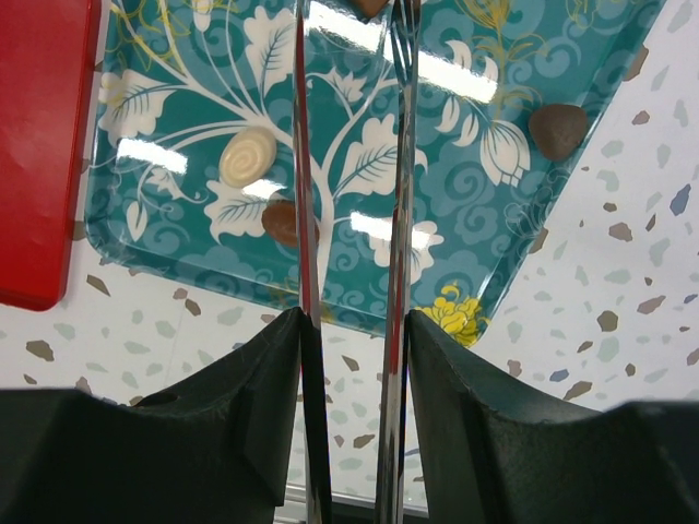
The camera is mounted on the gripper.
(1) Which side of the gripper, left or right, faces away from the oval brown chocolate near column 280, row 213 in the camera image?
Solution: Right
(2) Which way would a fan aimed from the red lid near column 47, row 37 at the oval brown chocolate near column 280, row 213 push the air, left or right as seen by the camera?
Solution: Right
(3) Which is safer from a crop that removes the bottom part of the photo, the oval brown chocolate near column 280, row 213 or the red lid near column 47, row 37?
Solution: The red lid
